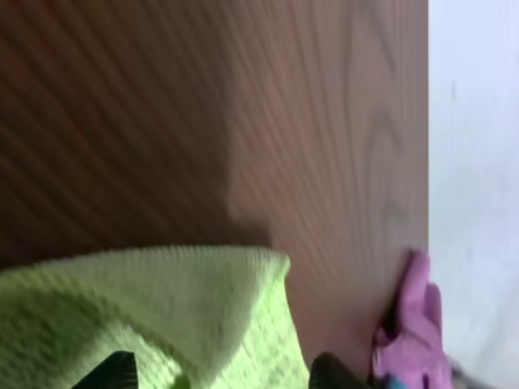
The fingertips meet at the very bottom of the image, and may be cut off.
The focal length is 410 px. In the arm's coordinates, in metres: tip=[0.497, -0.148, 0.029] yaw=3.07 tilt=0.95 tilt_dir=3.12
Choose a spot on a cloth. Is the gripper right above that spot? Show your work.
Cloth: pixel (411, 358)
Where the gripper would land: (121, 322)
Gap right in the image ~ 0.321 m
Gap up in the image ~ -0.218 m
Image right, in the arm's axes = (cos(yaw), sin(yaw)) = (cos(3.07), sin(3.07)) = (-0.997, 0.072)
Image up, in the arm's axes = (-sin(yaw), cos(yaw)) = (-0.072, -0.997)
Move = gap right * image right + gap up * image up = 0.321 * (-0.997, 0.072) + (-0.218) * (-0.072, -0.997) = (-0.304, 0.240) m
Goal = tip + move = (0.497, -0.148) + (-0.304, 0.240) = (0.193, 0.092) m
Length of the move = sqrt((-0.304)**2 + 0.240**2) = 0.387 m
Lined up (within 0.02 m)? 0.387 >= 0.02, so no
